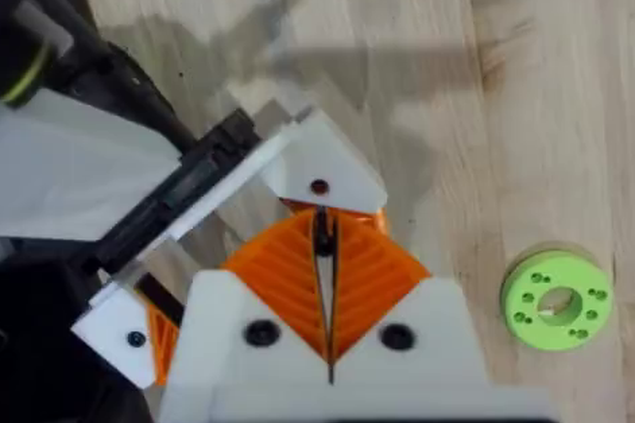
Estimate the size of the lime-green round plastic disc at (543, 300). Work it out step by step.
Real span: about 9.2 cm
Edges: (502, 300), (612, 300)
Span in pixels = 612 - 502 = 110 px
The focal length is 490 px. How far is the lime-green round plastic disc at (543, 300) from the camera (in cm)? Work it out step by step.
Distance = focal length * real span / span in pixels = 490 * 9.2 / 110 = 41.0 cm
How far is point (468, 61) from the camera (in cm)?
38.7
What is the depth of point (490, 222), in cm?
42.1
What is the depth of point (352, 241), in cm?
16.3
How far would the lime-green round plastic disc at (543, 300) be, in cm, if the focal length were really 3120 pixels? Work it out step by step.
Distance = focal length * real span / span in pixels = 3120 * 9.2 / 110 = 260.9 cm
